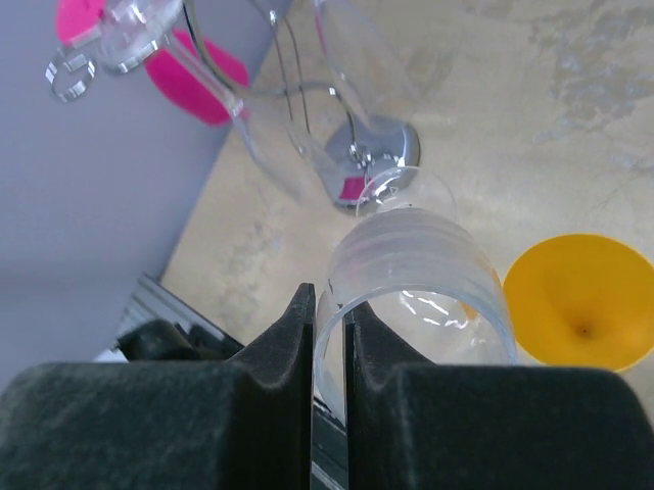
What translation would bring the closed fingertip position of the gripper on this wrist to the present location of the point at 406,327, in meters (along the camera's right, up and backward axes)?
(0.032, -0.017, -0.020)

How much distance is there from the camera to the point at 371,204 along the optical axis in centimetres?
51.2

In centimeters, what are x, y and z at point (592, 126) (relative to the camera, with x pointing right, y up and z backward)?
(26.3, 12.7, -40.4)

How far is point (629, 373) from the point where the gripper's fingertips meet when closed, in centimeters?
31.6

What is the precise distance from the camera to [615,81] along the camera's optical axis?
1.326 feet

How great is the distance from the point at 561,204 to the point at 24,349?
81.4 cm

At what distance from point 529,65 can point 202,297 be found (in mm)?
564

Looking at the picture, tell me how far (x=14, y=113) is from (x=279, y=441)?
27.43 inches

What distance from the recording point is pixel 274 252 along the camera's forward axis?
59.6 cm

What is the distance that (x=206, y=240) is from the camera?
0.695 meters

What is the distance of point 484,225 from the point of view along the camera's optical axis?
1.429 feet

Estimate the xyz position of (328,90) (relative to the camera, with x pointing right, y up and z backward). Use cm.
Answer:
(-0.8, 25.3, -63.1)

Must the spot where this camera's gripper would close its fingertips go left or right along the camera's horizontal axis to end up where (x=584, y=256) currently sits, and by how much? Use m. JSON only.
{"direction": "right", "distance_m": 0.161}

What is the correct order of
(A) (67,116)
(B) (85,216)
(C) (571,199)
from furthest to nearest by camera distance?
1. (B) (85,216)
2. (A) (67,116)
3. (C) (571,199)

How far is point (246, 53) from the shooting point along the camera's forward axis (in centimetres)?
77.8

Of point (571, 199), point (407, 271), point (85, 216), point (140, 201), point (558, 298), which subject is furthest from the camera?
point (140, 201)

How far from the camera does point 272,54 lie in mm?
746

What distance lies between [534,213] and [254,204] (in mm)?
413

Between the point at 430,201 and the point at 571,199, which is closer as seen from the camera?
the point at 571,199

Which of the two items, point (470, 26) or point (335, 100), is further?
point (335, 100)

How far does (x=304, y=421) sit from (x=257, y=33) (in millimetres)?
844

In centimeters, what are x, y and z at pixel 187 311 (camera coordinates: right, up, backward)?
(-24.1, -10.1, -65.9)

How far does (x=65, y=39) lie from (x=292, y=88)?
0.395 meters

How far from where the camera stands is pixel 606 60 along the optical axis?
1.359 ft

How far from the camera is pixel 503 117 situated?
1.506 ft

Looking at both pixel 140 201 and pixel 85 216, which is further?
pixel 140 201

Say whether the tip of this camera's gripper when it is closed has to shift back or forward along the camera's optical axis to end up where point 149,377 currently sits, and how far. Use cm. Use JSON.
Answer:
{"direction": "back", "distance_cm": 11.5}
